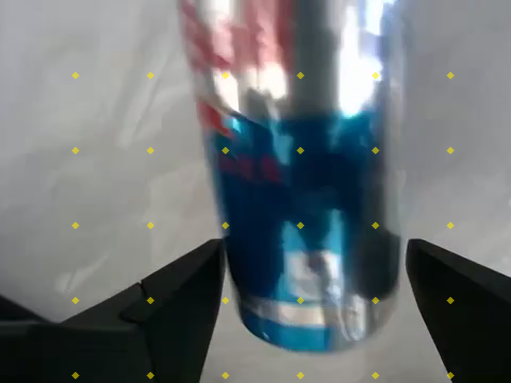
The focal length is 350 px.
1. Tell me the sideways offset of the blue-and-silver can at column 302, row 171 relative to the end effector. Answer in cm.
left: 0.5 centimeters
